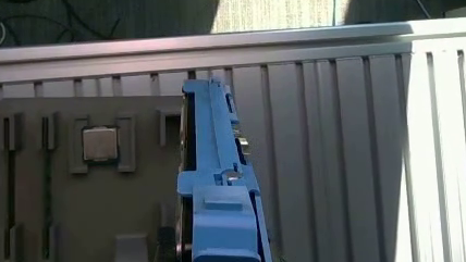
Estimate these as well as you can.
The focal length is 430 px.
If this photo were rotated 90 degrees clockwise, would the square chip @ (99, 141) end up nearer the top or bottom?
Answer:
Top
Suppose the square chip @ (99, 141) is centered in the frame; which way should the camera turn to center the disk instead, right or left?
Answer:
Right
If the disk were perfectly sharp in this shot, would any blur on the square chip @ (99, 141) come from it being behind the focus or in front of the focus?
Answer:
Behind the focus
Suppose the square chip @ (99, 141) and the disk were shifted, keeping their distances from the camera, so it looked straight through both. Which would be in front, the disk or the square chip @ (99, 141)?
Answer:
The disk
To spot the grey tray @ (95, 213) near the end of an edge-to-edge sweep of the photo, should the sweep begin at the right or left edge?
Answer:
Right
